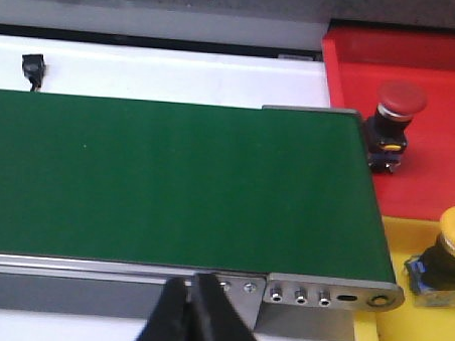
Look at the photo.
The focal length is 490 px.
the red button at (403, 98) range from camera (inches) ... 15.4
the red button at (403, 98) est. width (inches) ... 1.4
